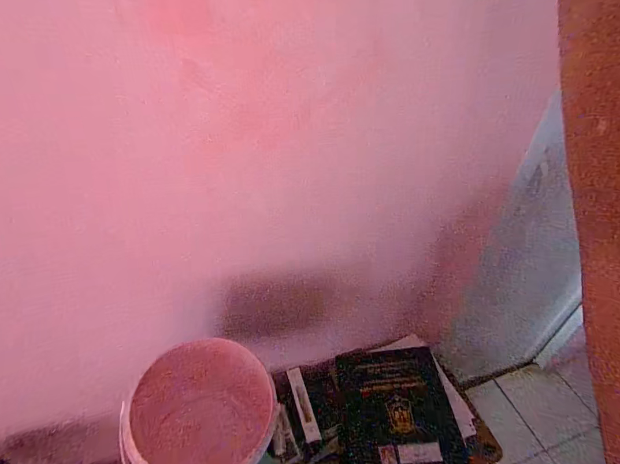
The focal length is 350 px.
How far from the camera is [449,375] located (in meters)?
0.898

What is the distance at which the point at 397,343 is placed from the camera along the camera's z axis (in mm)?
980

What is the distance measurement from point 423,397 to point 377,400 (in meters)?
0.116

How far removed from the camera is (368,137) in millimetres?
922

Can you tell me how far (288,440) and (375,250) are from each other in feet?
1.737

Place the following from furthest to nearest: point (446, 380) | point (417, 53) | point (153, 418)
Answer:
1. point (446, 380)
2. point (417, 53)
3. point (153, 418)

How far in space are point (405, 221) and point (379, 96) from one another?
1.082ft

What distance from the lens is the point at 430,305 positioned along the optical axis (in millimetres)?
956

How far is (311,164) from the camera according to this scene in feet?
3.183

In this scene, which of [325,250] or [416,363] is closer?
[416,363]

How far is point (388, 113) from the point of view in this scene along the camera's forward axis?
87.5cm

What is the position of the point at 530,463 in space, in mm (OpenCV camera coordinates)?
(464, 488, 746)

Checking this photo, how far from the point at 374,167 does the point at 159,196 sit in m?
0.560

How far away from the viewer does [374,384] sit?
888 millimetres

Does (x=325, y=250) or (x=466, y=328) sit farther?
(x=325, y=250)

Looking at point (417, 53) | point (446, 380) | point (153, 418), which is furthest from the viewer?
point (446, 380)

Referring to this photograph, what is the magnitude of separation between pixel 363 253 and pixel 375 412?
1.342 ft

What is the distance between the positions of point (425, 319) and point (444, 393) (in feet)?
0.608

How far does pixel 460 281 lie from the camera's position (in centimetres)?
91.3

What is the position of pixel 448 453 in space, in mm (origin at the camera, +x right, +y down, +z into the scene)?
(317, 508, 809)

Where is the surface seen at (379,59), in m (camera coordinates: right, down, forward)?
(0.162, -0.400, 0.818)

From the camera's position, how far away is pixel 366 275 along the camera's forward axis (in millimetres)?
1014

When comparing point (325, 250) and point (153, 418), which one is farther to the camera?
point (325, 250)
